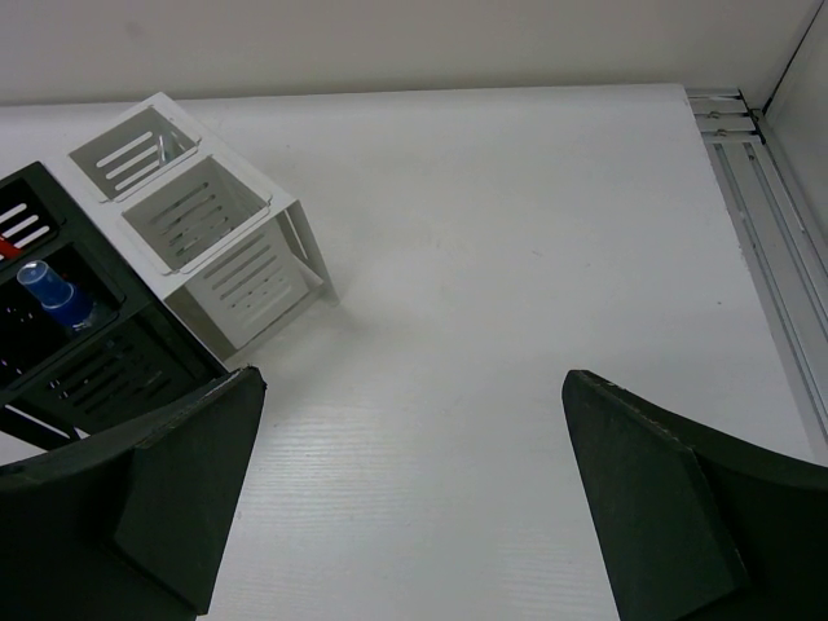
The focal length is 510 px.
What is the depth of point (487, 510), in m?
0.34
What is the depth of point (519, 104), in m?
0.56
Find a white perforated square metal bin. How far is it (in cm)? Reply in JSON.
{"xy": [223, 245], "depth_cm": 32.0}
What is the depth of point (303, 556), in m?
0.34
